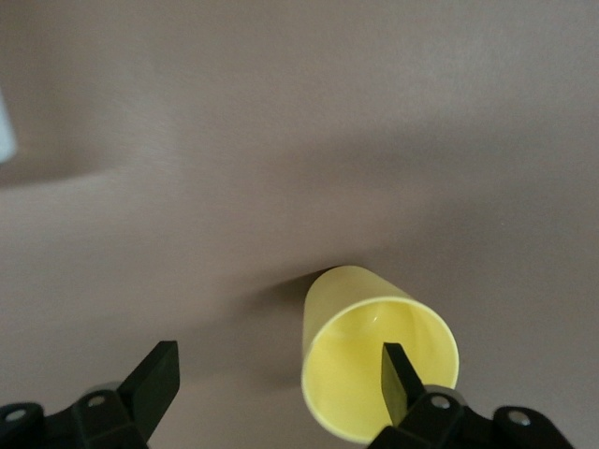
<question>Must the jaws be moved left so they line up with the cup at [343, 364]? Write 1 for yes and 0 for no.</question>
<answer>0</answer>
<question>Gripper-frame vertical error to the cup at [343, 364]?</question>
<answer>In the gripper frame, the vertical correction needed to align with the cup at [343, 364] is 0.024 m down.</answer>
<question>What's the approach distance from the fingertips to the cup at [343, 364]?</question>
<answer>In the gripper's forward direction, the gap from the tips to the cup at [343, 364] measures 0.051 m.</answer>
